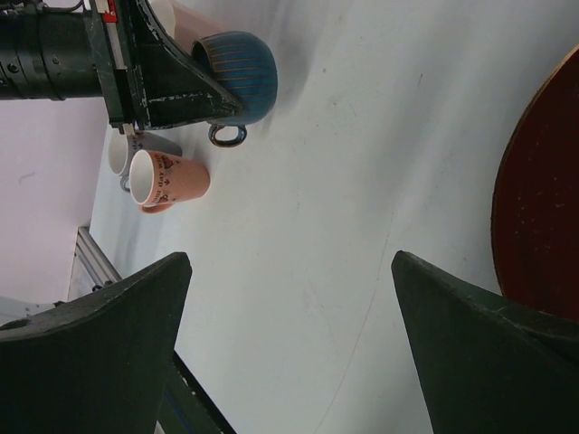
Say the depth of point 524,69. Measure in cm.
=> Roughly 24.3 centimeters.
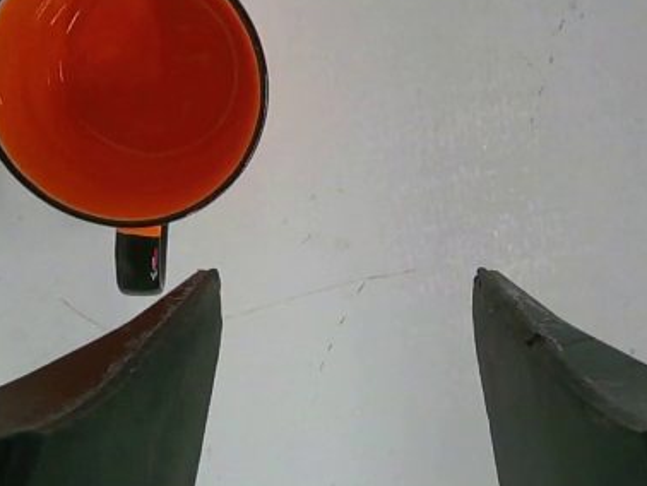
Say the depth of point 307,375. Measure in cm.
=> Roughly 34.3 centimeters.
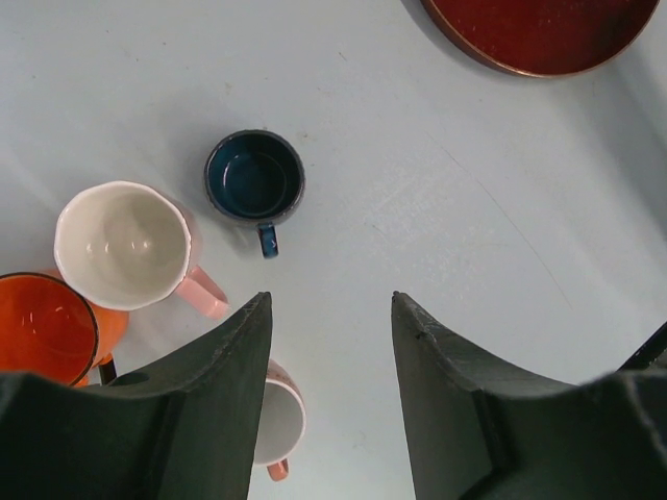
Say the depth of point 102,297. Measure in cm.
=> Roughly 26.2 centimeters.
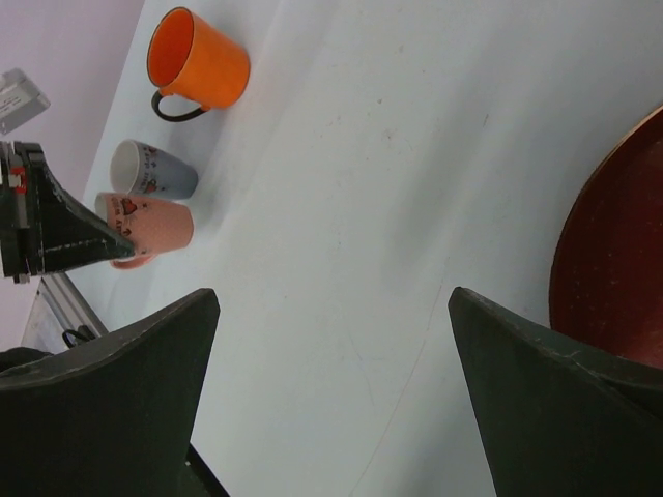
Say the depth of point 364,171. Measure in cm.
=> Roughly 38.4 centimeters.
